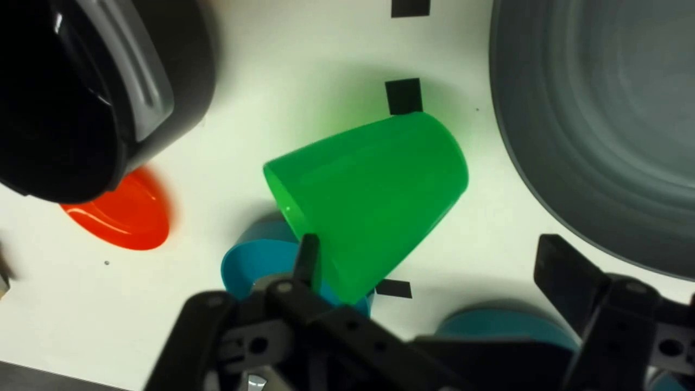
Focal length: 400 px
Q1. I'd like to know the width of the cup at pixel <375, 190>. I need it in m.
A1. 0.063m

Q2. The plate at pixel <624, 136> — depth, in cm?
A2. 19.3cm

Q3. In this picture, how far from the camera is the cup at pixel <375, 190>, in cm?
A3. 16.3cm

